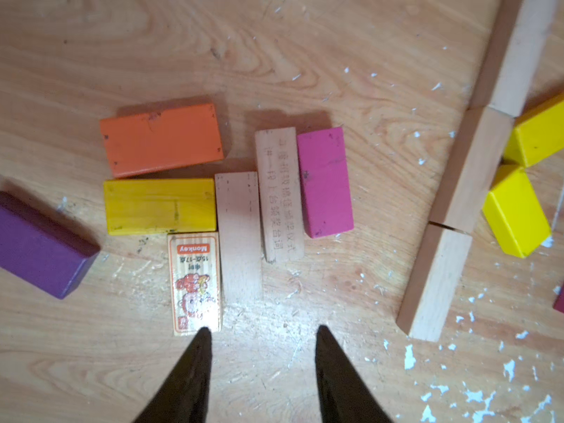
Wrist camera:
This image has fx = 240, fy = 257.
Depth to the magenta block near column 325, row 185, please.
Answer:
14.4 centimetres from the camera.
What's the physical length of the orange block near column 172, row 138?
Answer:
Maybe 6.0 centimetres.
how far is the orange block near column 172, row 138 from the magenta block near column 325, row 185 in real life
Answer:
9.1 centimetres
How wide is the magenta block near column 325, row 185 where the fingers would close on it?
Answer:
My estimate is 2.9 centimetres.
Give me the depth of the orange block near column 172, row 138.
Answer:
12.9 centimetres or so.
